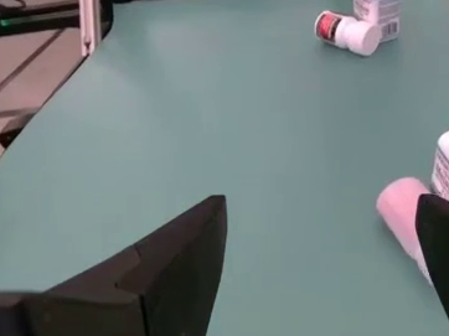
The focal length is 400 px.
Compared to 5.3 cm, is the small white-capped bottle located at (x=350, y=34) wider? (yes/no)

no

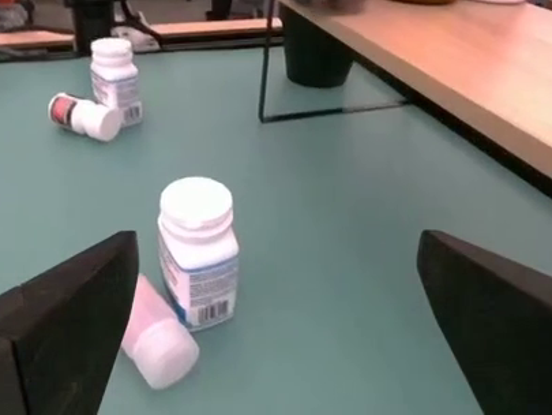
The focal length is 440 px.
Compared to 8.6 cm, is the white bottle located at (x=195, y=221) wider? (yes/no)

no

